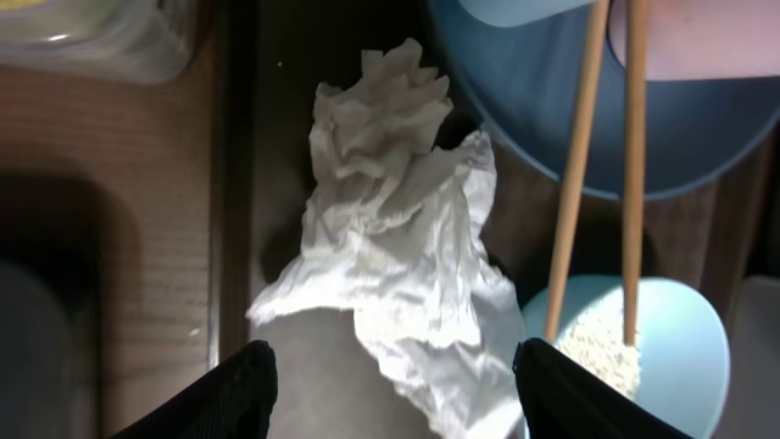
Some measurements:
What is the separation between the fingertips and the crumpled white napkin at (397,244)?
approximately 0.065 m
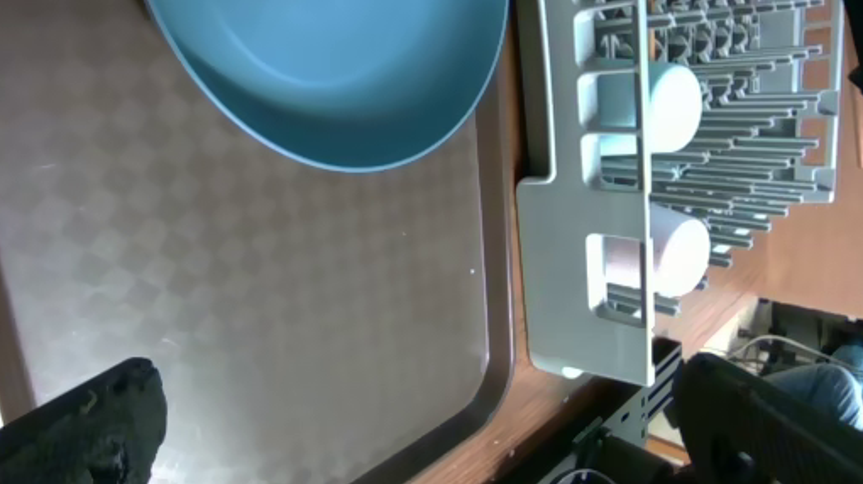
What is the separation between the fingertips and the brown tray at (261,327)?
approximately 0.208 m
